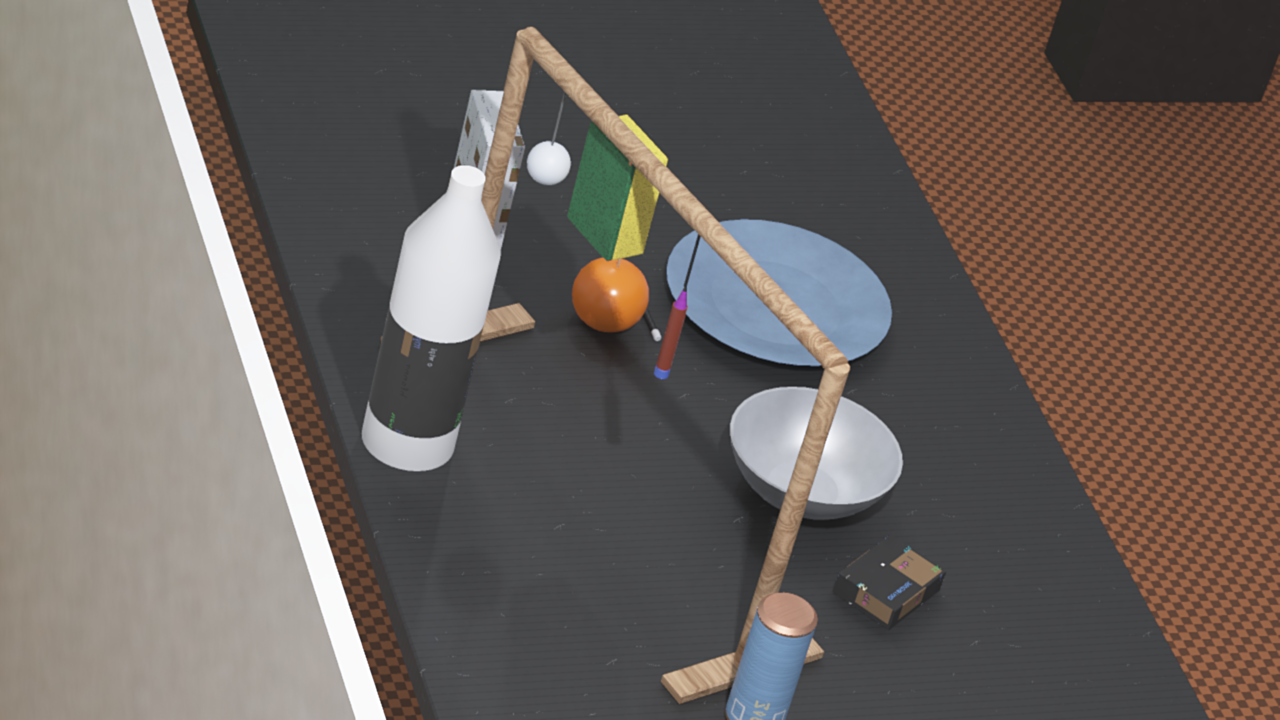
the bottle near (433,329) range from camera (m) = 3.40
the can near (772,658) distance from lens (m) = 3.26
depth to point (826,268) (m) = 3.87
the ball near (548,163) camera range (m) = 3.45
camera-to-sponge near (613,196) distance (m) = 3.39
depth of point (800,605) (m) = 3.27
